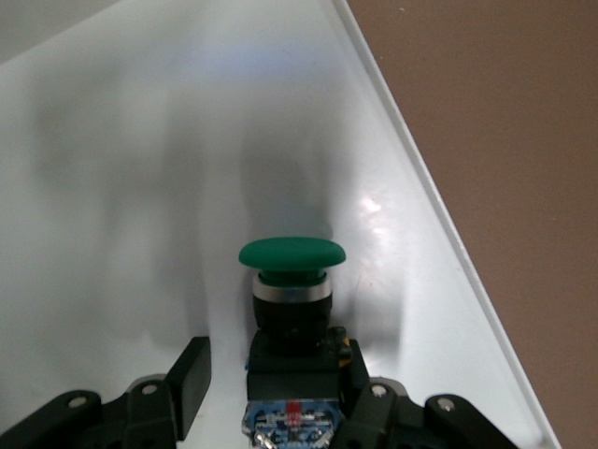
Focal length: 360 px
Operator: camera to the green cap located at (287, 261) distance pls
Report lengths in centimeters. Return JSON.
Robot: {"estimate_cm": 12.8}
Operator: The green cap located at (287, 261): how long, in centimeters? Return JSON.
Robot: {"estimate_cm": 3.6}
